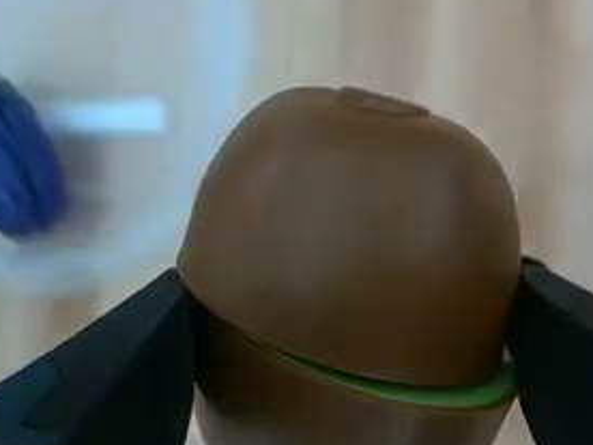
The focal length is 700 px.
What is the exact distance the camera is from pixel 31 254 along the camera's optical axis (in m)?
0.30

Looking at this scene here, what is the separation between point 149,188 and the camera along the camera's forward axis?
0.27 metres

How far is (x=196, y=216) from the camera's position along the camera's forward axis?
0.10 meters

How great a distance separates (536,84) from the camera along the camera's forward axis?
0.731 ft

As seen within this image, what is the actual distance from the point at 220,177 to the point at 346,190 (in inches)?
0.79

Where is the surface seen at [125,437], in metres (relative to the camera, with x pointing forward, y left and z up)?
(0.073, 0.018, -0.022)

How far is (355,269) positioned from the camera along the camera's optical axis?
0.291ft

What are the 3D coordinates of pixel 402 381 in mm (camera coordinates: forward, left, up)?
(91, -14, -20)

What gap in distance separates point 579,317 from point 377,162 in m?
0.03

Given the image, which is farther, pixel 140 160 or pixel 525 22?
pixel 140 160

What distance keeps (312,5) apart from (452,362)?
0.18 metres

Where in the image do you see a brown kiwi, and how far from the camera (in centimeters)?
(346, 299), 8.9 centimeters

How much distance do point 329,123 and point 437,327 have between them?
3.1 cm

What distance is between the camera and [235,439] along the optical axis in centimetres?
10.0

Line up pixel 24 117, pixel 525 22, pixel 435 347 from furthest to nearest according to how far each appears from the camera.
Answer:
pixel 24 117
pixel 525 22
pixel 435 347

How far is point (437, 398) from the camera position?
93 millimetres

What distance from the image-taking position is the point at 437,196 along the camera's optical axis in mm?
91

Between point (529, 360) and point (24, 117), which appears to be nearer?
point (529, 360)
